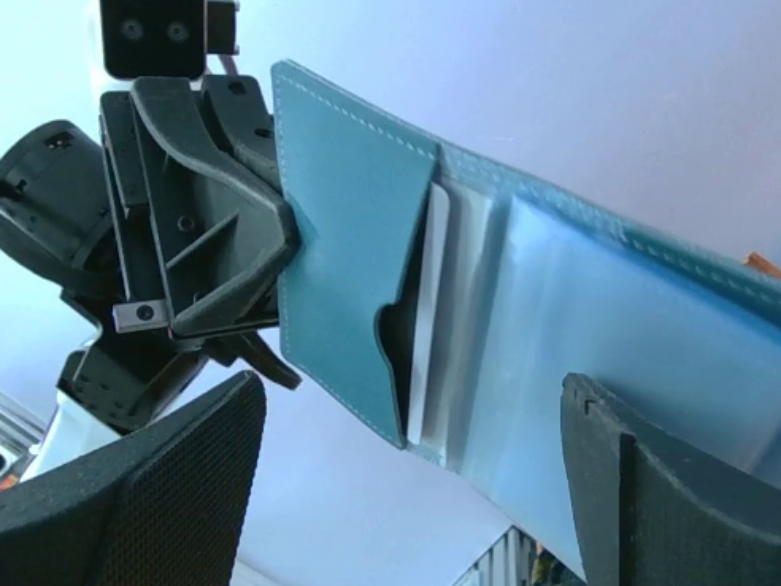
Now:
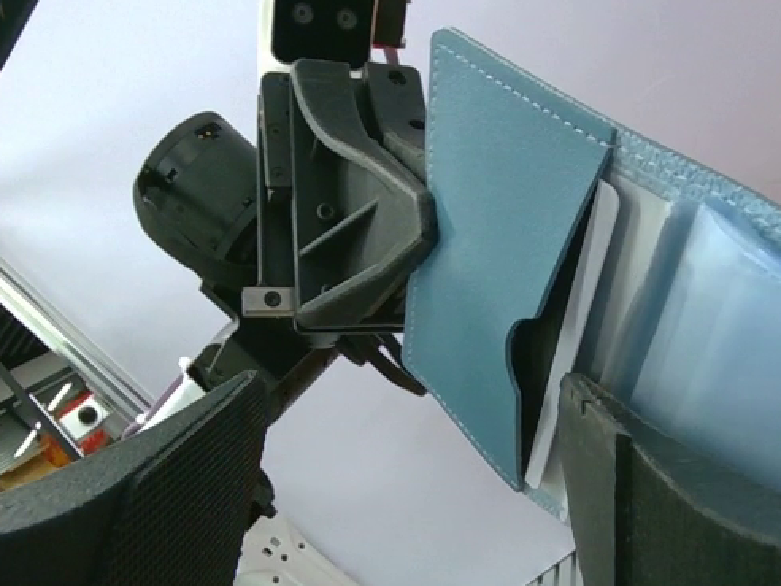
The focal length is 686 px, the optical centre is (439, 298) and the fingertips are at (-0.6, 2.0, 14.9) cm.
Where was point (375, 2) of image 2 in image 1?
[204, 13]
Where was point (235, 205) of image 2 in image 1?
[91, 215]
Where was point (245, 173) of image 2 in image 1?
[98, 184]
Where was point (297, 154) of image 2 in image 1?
[149, 171]
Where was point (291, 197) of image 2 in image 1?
[149, 213]
